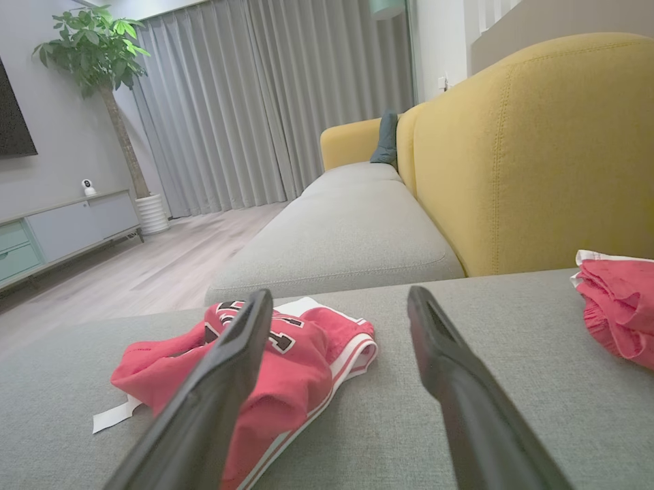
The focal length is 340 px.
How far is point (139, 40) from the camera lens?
3.665 meters

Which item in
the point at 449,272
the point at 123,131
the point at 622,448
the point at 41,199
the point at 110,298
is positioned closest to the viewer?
the point at 622,448

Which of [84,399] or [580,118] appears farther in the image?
[580,118]

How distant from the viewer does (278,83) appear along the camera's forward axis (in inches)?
143.14

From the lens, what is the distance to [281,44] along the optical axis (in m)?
3.523

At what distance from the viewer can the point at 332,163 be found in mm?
2934

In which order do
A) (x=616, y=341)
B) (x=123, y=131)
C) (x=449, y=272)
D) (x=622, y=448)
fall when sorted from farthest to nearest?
(x=123, y=131)
(x=449, y=272)
(x=616, y=341)
(x=622, y=448)

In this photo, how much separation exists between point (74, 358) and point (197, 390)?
0.499 m

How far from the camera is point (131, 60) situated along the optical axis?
10.091 feet

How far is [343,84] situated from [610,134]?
343.3 centimetres

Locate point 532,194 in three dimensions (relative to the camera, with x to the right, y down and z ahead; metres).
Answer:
(0.324, -0.079, 0.525)

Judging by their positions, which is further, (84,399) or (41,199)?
(41,199)

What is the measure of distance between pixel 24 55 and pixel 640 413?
384.5cm

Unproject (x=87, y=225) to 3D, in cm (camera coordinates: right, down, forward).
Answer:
(-179.1, -14.4, 254.3)

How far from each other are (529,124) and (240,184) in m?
3.767

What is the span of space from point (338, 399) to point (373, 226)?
0.614 meters

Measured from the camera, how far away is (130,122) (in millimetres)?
3701

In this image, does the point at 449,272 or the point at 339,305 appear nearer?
the point at 339,305

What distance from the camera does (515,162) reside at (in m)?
0.520

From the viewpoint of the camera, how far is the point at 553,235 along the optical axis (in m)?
0.536

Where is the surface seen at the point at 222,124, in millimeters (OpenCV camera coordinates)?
(-1145, -1320, 3817)

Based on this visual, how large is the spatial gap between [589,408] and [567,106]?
44.2 cm

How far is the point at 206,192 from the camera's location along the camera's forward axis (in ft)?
13.370
